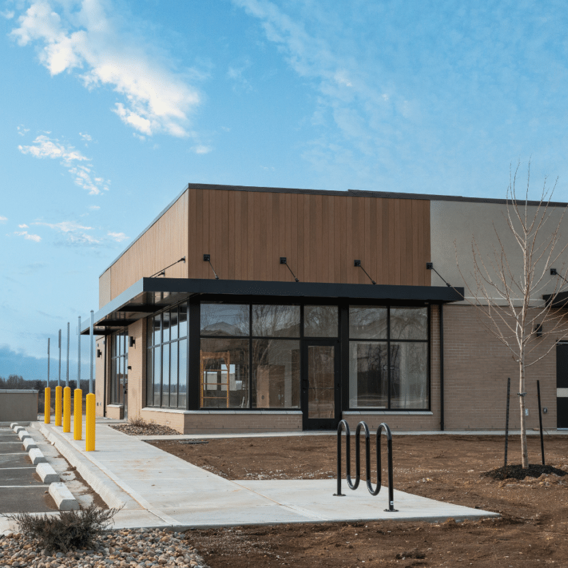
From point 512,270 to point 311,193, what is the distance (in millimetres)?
6091

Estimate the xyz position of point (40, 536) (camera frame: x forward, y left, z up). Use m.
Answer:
(6.47, 1.94, -2.01)

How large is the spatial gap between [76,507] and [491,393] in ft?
51.3

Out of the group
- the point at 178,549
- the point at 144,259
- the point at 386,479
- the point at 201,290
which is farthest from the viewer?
the point at 144,259

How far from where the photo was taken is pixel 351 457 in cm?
1401

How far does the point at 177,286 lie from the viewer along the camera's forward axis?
768 inches

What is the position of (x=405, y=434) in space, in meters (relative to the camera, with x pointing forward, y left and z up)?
(19.93, -3.03, -3.76)

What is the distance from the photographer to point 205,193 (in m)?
20.5

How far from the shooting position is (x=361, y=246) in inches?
844

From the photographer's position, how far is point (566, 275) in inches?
862

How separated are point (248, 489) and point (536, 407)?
14.0 metres

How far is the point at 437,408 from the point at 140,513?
48.4 feet

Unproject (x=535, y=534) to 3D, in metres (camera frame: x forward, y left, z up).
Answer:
(7.25, -2.28, -2.27)

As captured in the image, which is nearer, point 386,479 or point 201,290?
point 386,479

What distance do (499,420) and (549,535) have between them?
15.3m

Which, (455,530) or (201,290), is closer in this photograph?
(455,530)

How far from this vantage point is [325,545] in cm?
679

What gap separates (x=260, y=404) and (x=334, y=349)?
2.44 m

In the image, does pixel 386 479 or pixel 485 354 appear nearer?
pixel 386 479

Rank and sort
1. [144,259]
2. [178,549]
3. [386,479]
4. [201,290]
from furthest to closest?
[144,259], [201,290], [386,479], [178,549]

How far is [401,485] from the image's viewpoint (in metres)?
10.7

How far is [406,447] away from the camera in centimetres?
1629

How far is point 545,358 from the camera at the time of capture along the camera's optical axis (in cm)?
2211
